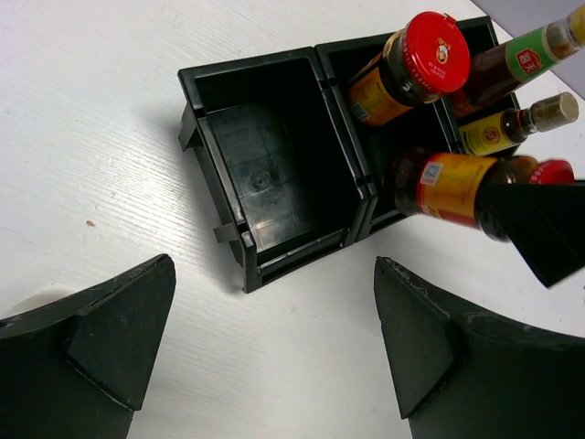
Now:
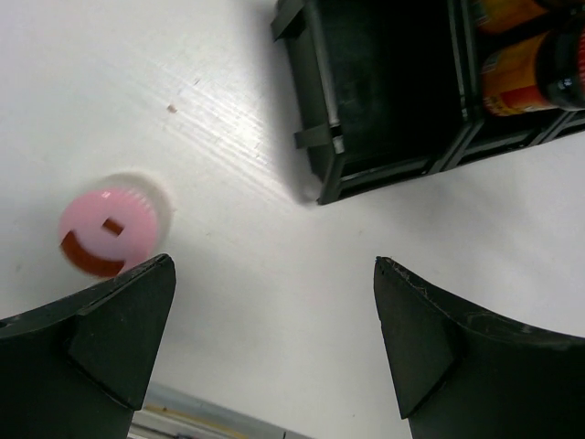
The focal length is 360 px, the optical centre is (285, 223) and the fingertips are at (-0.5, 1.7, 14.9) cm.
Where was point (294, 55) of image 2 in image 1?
[202, 160]
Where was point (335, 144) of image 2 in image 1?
[245, 239]
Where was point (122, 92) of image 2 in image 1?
[38, 216]
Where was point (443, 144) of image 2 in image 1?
[350, 219]
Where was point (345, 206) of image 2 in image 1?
[272, 289]
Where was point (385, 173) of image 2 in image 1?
[303, 253]
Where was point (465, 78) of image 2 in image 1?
[354, 163]
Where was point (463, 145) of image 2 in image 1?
[368, 217]
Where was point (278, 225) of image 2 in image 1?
[210, 318]
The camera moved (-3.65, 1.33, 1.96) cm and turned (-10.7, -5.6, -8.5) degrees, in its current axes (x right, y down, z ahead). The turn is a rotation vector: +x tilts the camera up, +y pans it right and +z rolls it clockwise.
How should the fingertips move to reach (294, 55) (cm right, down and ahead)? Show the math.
Same point in image 1: (202, 160)
Lens distortion: small
Without the rotation = (202, 160) rotated by (10.7, 5.6, 8.5) degrees = (250, 80)
Shift in x = 250 - 294 = -44 px
Pixels from centre = 250 - 285 = -35 px
Depth = (focal length * move right - pixels from centre * move ahead) / shift = (360 * (-3.65) - (-35) * 1.96) / (-44) = (-1314 - (-68.6)) / (-44) = -1245.4 / (-44) = 28.3 cm
Right of the camera = (x - centre x) * depth / focal length = (294 - 285) * 28.3 / 360 = 0.7 cm
Down from the camera = (y - centre y) * depth / focal length = (55 - 223) * 28.3 / 360 = -13.2 cm
Offset = (right, down, depth) - fingertips = (0.7, -13.2, 28.3) - (-0.5, 1.7, 14.9) = (1.2, -14.9, 13.4) cm
Between the fingers? no
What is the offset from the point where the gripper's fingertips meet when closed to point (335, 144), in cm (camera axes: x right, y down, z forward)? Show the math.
Same point in image 1: (245, 239)
Lens distortion: small
Without the rotation = (245, 239) rotated by (10.7, 5.6, 8.5) degrees = (283, 168)
Shift in x = 283 - 335 = -52 px
Pixels from centre = 283 - 285 = -2 px
Depth = (focal length * move right - pixels from centre * move ahead) / shift = (360 * (-3.65) - (-2) * 1.96) / (-52) = (-1314 - (-3.92)) / (-52) = -1310.08 / (-52) = 25.2 cm
Right of the camera = (x - centre x) * depth / focal length = (335 - 285) * 25.2 / 360 = 3.5 cm
Down from the camera = (y - centre y) * depth / focal length = (144 - 223) * 25.2 / 360 = -5.5 cm
Offset = (right, down, depth) - fingertips = (3.5, -5.5, 25.2) - (-0.5, 1.7, 14.9) = (4.0, -7.2, 10.3) cm
Between the fingers? no
